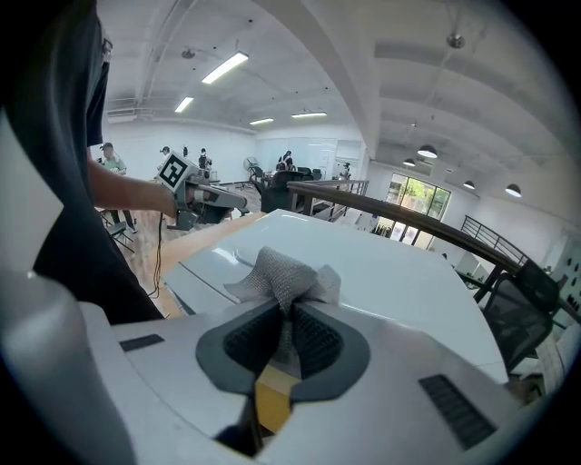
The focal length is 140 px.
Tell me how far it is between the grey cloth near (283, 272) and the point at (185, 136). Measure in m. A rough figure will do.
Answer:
It comes to 6.38 meters.
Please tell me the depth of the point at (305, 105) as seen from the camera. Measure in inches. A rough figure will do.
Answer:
Around 147 inches.
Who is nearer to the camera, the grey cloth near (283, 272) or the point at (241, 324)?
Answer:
The closer one is the point at (241, 324).
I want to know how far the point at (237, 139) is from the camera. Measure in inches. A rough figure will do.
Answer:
Depth: 209 inches.
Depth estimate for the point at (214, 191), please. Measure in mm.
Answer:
Its depth is about 255 millimeters.
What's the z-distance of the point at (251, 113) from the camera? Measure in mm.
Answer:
Its depth is about 4747 millimeters.
